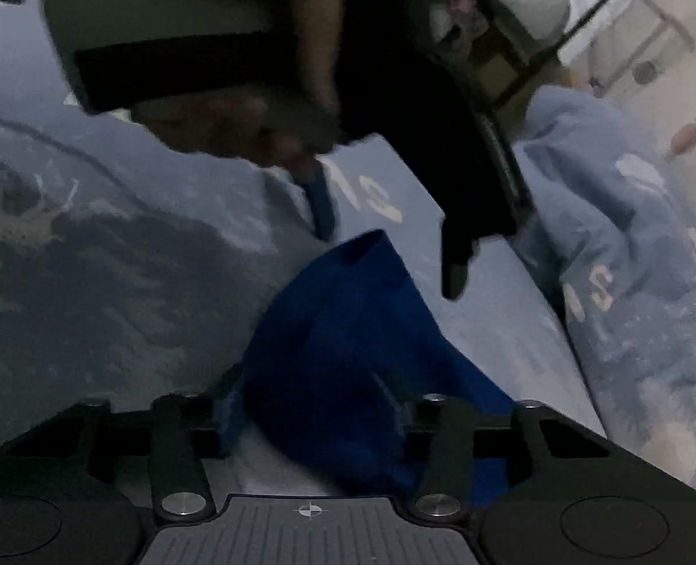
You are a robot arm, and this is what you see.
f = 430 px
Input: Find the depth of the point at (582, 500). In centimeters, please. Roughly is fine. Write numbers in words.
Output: five centimetres
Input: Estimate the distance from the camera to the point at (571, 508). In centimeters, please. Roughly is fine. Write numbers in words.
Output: five centimetres
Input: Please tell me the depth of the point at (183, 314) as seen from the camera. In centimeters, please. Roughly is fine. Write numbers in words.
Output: fourteen centimetres
